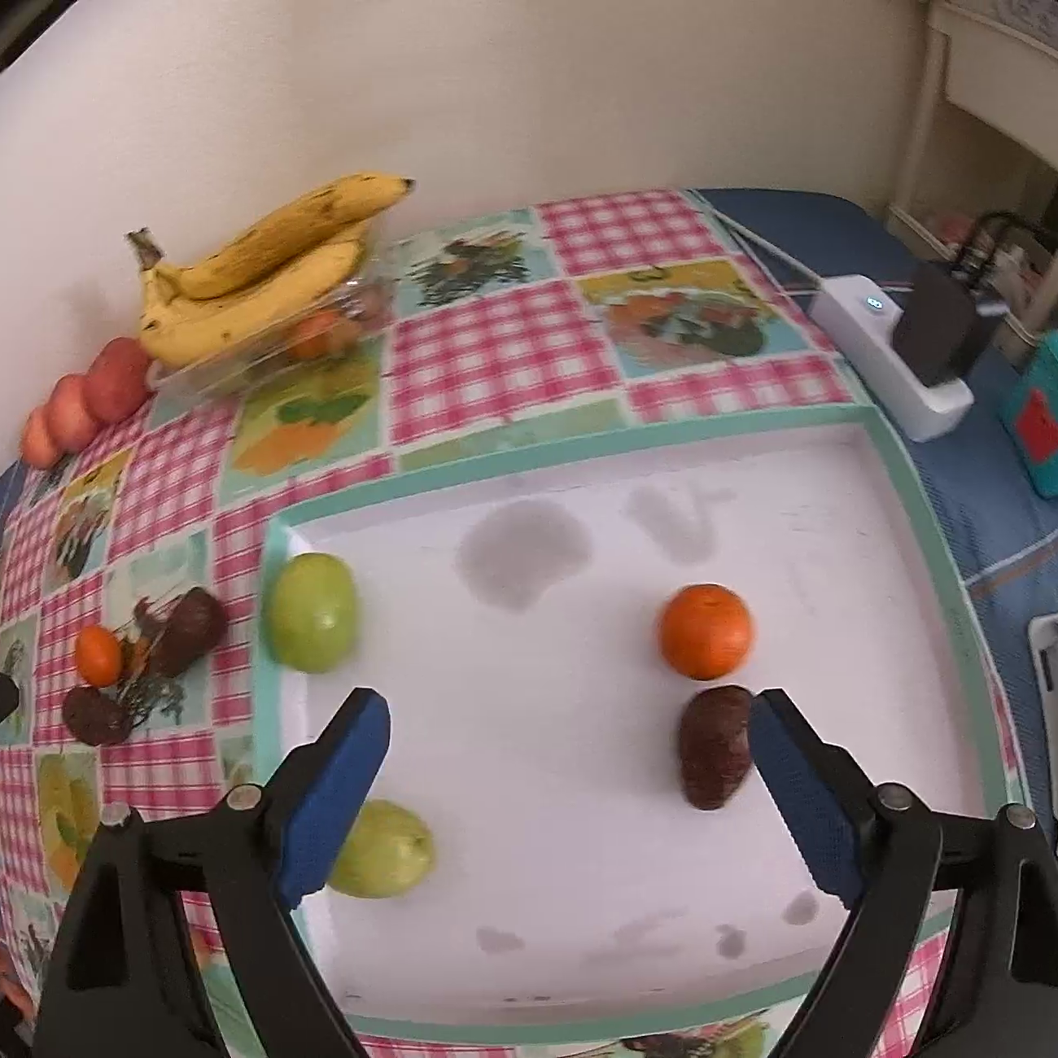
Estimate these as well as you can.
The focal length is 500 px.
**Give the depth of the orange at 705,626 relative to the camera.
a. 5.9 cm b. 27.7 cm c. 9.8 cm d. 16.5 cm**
d

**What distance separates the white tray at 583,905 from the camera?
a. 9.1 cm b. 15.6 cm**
b

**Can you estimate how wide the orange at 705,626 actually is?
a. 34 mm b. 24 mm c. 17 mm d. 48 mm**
a

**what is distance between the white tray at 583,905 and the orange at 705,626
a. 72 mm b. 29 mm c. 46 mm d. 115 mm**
d

